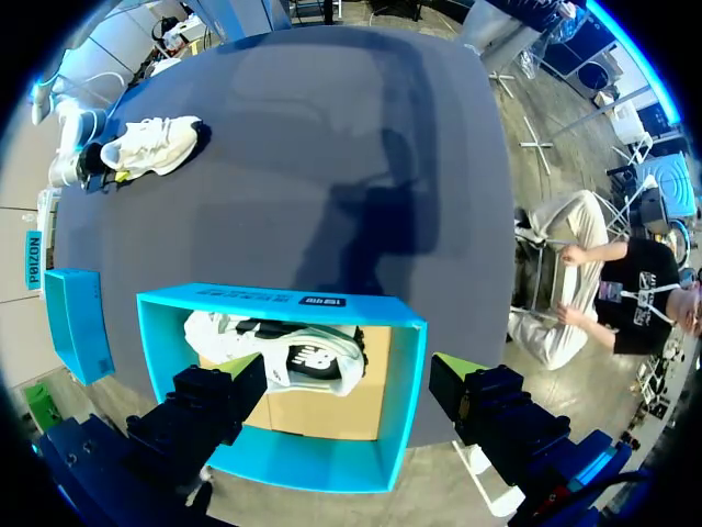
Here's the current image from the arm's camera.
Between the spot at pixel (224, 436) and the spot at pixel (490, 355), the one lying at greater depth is the spot at pixel (490, 355).
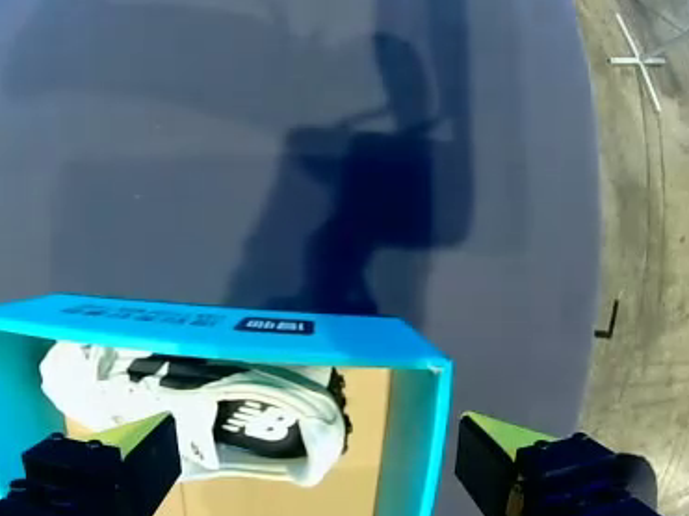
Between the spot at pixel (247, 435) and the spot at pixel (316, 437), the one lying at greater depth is the spot at pixel (247, 435).
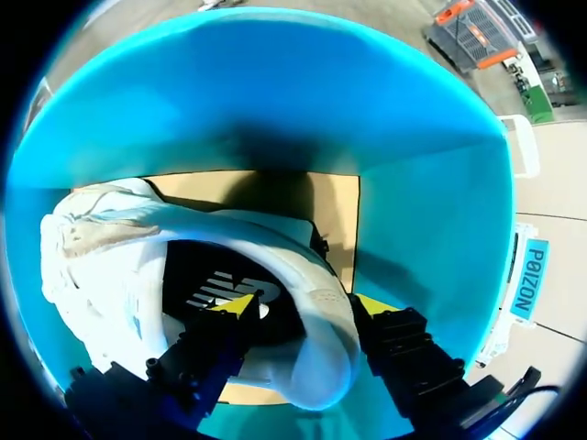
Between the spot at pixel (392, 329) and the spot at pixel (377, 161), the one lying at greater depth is the spot at pixel (377, 161).
